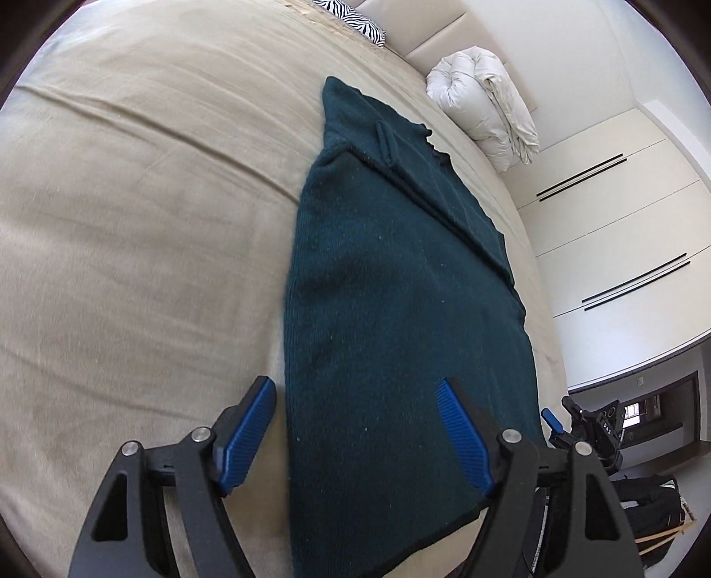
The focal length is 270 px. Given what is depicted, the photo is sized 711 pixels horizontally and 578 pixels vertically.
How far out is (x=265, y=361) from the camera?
0.126 meters

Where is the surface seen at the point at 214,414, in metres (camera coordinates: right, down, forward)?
(-0.061, 0.047, 0.100)

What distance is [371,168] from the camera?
257 mm

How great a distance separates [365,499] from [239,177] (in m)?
0.206

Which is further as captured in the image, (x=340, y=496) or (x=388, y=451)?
(x=388, y=451)

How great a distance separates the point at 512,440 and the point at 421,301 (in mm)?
178

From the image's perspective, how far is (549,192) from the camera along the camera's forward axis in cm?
174.1

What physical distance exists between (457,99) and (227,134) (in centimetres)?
132.2

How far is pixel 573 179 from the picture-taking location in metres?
1.548

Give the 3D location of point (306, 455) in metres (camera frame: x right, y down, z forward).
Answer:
(-0.024, 0.072, 0.116)

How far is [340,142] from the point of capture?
0.745ft

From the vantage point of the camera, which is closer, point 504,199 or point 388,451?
point 388,451

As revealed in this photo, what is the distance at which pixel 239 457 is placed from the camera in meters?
0.069

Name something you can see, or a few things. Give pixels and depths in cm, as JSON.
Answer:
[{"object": "sweater", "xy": [400, 289], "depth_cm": 22.1}]

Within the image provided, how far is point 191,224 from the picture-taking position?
0.118 m

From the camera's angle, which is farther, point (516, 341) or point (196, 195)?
point (516, 341)

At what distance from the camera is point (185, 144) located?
122 mm

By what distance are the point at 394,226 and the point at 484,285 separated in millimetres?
192
